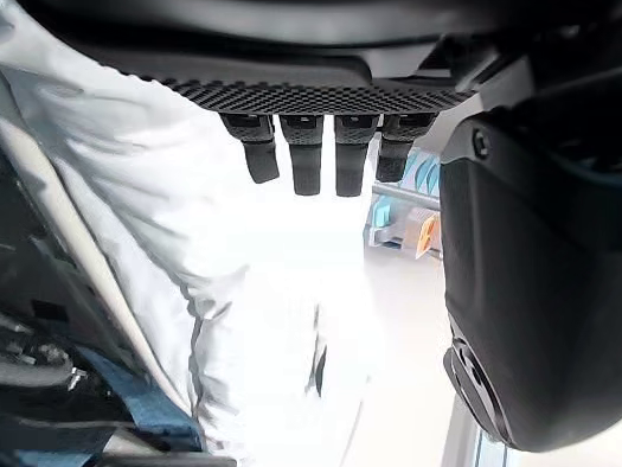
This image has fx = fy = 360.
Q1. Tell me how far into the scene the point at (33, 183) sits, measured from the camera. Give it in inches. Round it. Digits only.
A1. 13

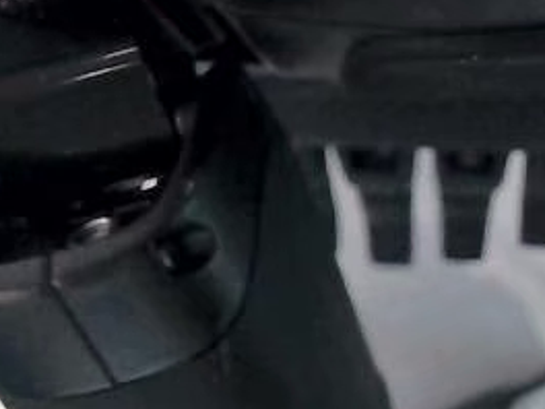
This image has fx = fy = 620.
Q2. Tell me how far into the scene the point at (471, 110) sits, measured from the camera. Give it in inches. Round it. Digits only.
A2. 3

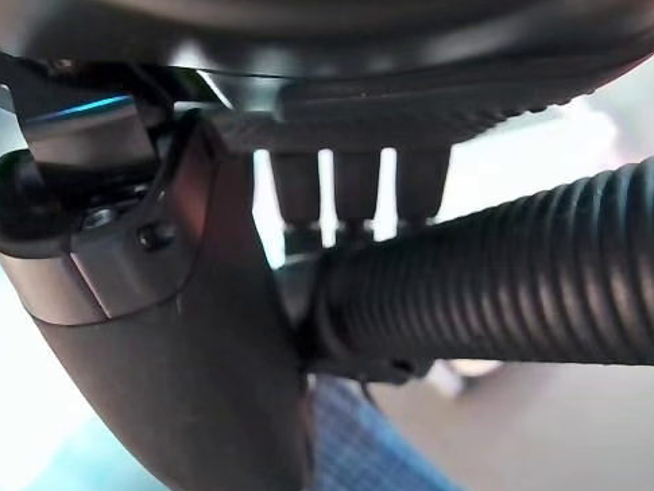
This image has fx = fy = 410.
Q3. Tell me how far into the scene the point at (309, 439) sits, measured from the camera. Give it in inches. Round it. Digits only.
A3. 4

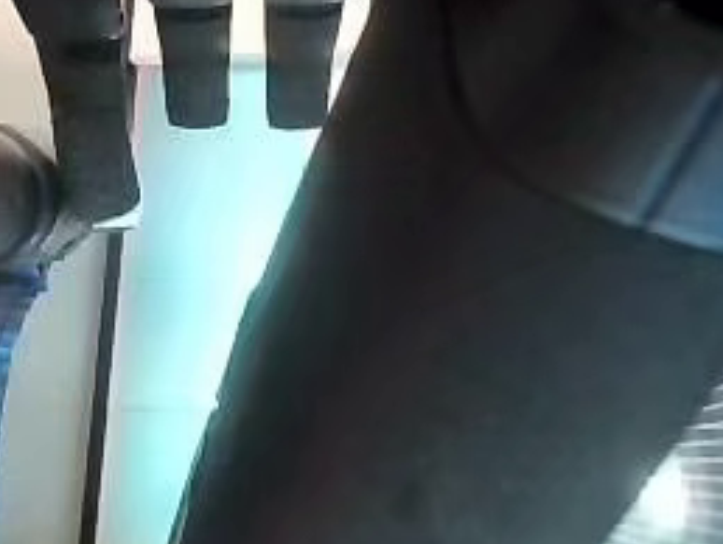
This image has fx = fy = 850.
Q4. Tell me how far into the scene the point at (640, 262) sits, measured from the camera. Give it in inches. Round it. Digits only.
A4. 2

